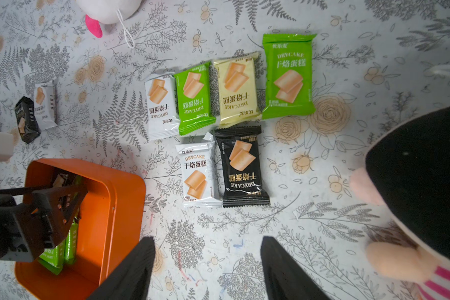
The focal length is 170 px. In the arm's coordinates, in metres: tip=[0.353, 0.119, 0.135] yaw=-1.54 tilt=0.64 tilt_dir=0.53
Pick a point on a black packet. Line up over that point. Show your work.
Black packet: at (244, 192)
Spot straight below the gripper: (239, 205)
Error right in the picture ≈ 0.005 m
Error up in the picture ≈ 0.016 m
Picture right, in the arm's axes = (cos(yaw), sin(yaw)) = (cos(-1.54), sin(-1.54)) = (0.031, -1.000)
Picture up, in the arm's axes = (-sin(yaw), cos(yaw)) = (1.000, 0.031)
Move = error right × picture right + error up × picture up = 0.005 × (0.031, -1.000) + 0.016 × (1.000, 0.031) = (0.016, -0.005) m
Target = tip + move = (0.353, 0.119) + (0.016, -0.005) = (0.369, 0.114) m
Distance to move = √(0.016² + (-0.005)²) = 0.017 m
Already lined up (within 0.02 m)? 0.017 < 0.02, so yes
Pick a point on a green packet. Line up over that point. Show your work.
Green packet: at (287, 48)
Spot straight below the gripper: (239, 205)
Error right in the picture ≈ 0.054 m
Error up in the picture ≈ 0.158 m
Picture right, in the arm's axes = (cos(yaw), sin(yaw)) = (cos(-1.54), sin(-1.54)) = (0.031, -1.000)
Picture up, in the arm's axes = (-sin(yaw), cos(yaw)) = (1.000, 0.031)
Move = error right × picture right + error up × picture up = 0.054 × (0.031, -1.000) + 0.158 × (1.000, 0.031) = (0.160, -0.049) m
Target = tip + move = (0.353, 0.119) + (0.160, -0.049) = (0.513, 0.070) m
Distance to move = √(0.160² + (-0.049)²) = 0.167 m
Already lined up (within 0.02 m)? 0.167 ≥ 0.02, so no
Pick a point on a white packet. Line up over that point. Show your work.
White packet: at (200, 186)
Spot straight below the gripper: (239, 205)
Error right in the picture ≈ -0.047 m
Error up in the picture ≈ 0.018 m
Picture right, in the arm's axes = (cos(yaw), sin(yaw)) = (cos(-1.54), sin(-1.54)) = (0.031, -1.000)
Picture up, in the arm's axes = (-sin(yaw), cos(yaw)) = (1.000, 0.031)
Move = error right × picture right + error up × picture up = -0.047 × (0.031, -1.000) + 0.018 × (1.000, 0.031) = (0.017, 0.048) m
Target = tip + move = (0.353, 0.119) + (0.017, 0.048) = (0.370, 0.167) m
Distance to move = √(0.017² + 0.048²) = 0.051 m
Already lined up (within 0.02 m)? 0.051 ≥ 0.02, so no
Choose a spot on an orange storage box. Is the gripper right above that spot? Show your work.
Orange storage box: at (112, 204)
Spot straight below the gripper: (239, 205)
Error right in the picture ≈ -0.148 m
Error up in the picture ≈ -0.002 m
Picture right, in the arm's axes = (cos(yaw), sin(yaw)) = (cos(-1.54), sin(-1.54)) = (0.031, -1.000)
Picture up, in the arm's axes = (-sin(yaw), cos(yaw)) = (1.000, 0.031)
Move = error right × picture right + error up × picture up = -0.148 × (0.031, -1.000) + (-0.002) × (1.000, 0.031) = (-0.007, 0.148) m
Target = tip + move = (0.353, 0.119) + (-0.007, 0.148) = (0.346, 0.267) m
Distance to move = √((-0.007)² + 0.148²) = 0.148 m
Lined up (within 0.02 m)? 0.148 ≥ 0.02, so no
